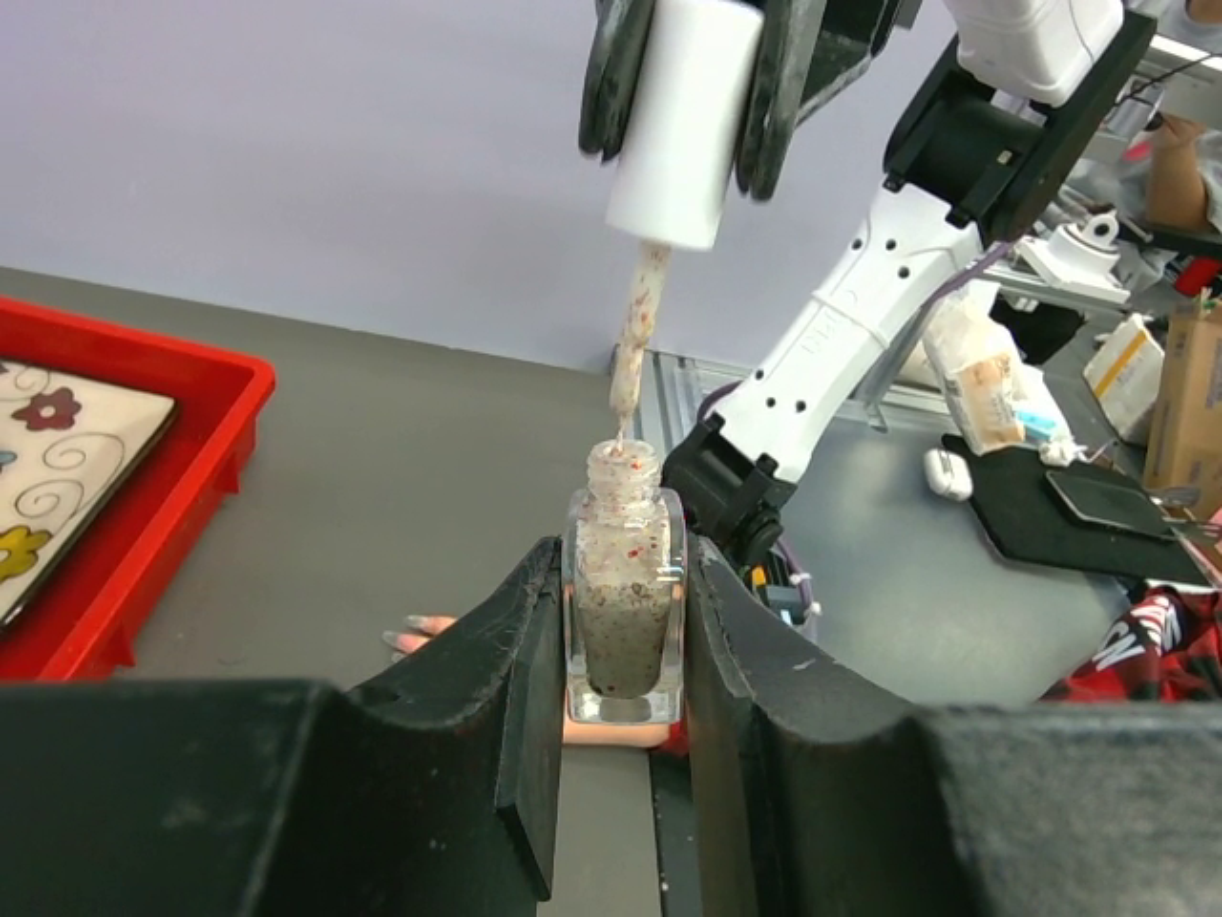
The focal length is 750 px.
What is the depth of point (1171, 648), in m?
0.614
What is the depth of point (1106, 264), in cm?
127.6
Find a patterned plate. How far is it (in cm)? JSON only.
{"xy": [73, 434], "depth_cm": 51.3}
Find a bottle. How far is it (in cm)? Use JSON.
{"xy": [625, 535], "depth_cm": 12.3}
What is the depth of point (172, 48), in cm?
59.4
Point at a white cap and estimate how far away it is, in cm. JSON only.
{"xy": [676, 157], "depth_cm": 9.8}
